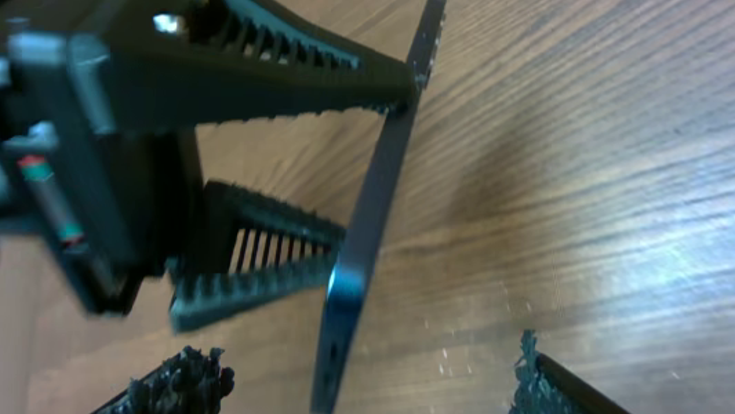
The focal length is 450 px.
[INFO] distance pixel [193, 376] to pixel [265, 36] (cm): 8.9
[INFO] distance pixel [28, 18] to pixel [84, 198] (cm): 4.1
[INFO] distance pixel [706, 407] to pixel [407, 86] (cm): 22.2
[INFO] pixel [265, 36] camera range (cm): 12.4
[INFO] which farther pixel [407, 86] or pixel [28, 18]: pixel [407, 86]
